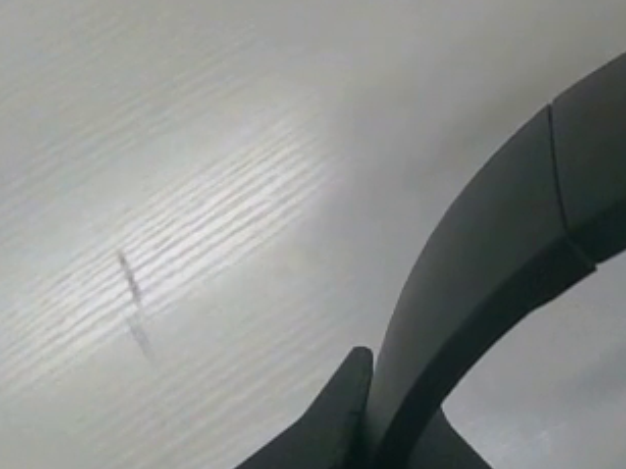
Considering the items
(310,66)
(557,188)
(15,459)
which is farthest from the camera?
(15,459)

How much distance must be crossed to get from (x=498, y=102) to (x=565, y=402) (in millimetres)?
140

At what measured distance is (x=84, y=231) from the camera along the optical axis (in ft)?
1.183

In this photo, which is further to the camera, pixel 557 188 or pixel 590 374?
pixel 590 374

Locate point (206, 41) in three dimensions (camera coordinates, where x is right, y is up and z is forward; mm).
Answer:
(-43, 81, 350)

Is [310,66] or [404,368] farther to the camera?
[310,66]

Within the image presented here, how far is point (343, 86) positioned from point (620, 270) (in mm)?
149

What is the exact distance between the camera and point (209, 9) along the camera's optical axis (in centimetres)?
34.8

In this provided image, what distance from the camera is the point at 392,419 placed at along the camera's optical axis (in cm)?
9.0

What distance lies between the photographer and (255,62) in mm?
350

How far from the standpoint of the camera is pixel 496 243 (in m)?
0.081

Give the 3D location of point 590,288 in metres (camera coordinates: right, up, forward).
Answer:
(0.126, -0.024, 0.351)

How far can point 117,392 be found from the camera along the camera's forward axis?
1.205 feet

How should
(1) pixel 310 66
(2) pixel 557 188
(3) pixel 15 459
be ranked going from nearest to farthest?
(2) pixel 557 188, (1) pixel 310 66, (3) pixel 15 459

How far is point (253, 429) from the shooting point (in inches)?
14.40

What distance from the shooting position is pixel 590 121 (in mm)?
79

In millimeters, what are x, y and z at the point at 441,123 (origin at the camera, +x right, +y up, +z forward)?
(56, 48, 348)

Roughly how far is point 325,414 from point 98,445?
28.8cm

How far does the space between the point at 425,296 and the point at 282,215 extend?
0.265 metres

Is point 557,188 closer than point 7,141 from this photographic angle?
Yes

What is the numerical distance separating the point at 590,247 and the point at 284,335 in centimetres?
29.6

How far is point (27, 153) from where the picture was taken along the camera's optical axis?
14.11 inches

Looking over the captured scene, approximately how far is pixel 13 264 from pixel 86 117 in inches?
2.81
